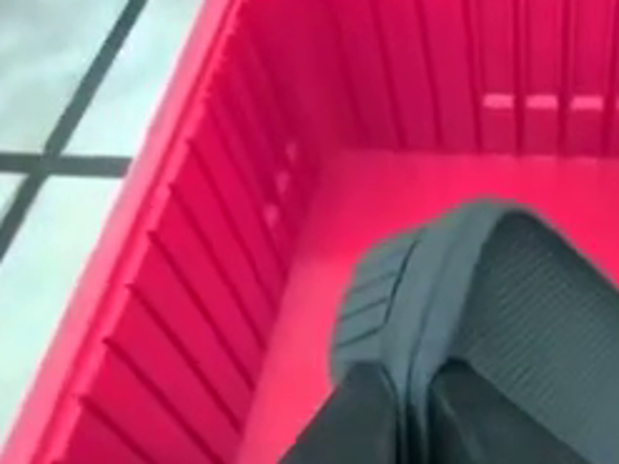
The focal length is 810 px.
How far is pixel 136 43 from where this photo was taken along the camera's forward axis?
2524 mm

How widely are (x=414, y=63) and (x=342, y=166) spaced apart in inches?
4.80

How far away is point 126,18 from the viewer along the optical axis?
262.5 centimetres

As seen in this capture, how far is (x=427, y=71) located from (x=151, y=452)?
1.106 ft

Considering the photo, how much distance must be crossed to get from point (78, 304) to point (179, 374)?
87 mm

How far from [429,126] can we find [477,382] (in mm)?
569

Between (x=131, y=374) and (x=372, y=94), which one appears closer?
(x=131, y=374)

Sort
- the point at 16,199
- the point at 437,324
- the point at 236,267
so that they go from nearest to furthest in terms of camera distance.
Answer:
1. the point at 437,324
2. the point at 236,267
3. the point at 16,199

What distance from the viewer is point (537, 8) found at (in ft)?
1.759

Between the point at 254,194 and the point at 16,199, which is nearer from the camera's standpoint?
the point at 254,194

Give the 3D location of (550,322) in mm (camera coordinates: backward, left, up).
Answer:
(-140, -42, -16)

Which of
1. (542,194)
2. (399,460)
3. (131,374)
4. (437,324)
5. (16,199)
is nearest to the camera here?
(399,460)

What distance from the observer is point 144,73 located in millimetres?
2420

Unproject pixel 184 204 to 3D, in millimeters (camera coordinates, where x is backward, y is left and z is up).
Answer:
(-464, 70, 15)

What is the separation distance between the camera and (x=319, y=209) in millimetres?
668

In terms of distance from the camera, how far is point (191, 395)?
1.579 feet

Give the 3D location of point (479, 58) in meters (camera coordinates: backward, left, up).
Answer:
(-0.582, -0.123, 0.124)

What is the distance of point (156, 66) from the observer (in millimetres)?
2421

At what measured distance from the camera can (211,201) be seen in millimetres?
496

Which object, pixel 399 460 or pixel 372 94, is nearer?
pixel 399 460

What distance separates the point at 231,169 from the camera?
0.523 meters

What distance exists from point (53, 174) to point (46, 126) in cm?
22.3

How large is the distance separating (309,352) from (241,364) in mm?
57
